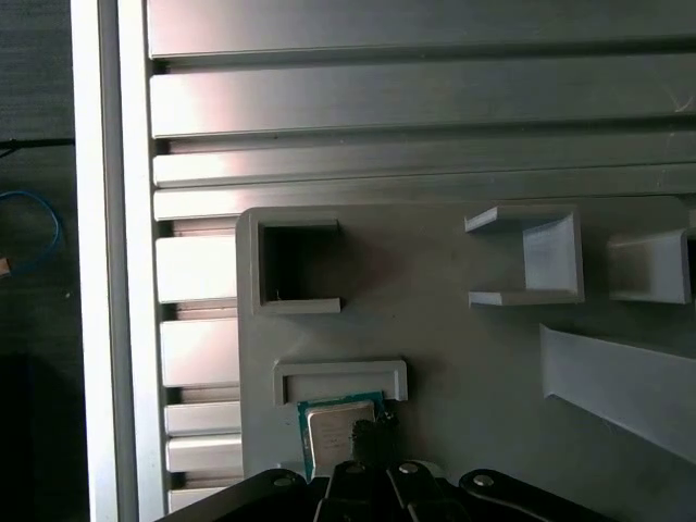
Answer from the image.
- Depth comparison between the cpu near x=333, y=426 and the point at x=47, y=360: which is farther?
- The point at x=47, y=360.
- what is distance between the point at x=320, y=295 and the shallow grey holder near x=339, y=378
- About 39 mm.
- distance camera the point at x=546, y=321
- About 202 mm.
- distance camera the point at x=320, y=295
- About 201 mm.
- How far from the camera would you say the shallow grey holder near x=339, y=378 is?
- About 190 mm.
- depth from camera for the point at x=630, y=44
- About 216 mm.
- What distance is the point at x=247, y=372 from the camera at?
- About 199 mm.
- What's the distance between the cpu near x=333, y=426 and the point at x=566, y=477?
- About 114 mm.
